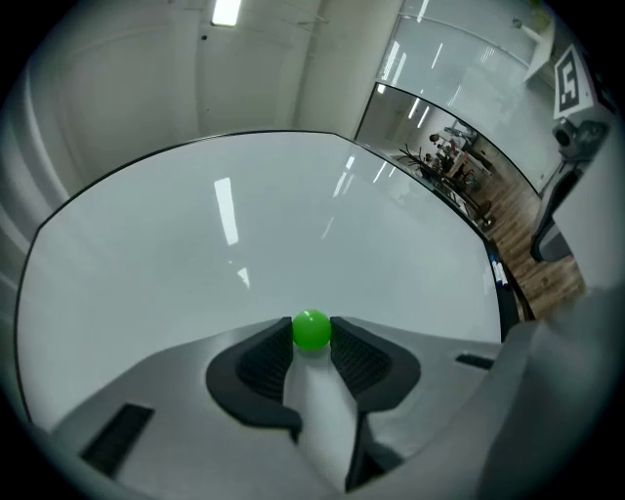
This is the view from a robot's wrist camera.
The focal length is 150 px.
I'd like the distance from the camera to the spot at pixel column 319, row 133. 24.0 in.
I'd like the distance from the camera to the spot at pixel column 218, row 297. 4.5 in.
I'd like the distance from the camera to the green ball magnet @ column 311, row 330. 3.9 in.
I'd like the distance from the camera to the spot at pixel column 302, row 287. 5.5 in.
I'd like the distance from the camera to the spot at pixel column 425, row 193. 17.8 in.
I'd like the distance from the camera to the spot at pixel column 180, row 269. 4.7 in.
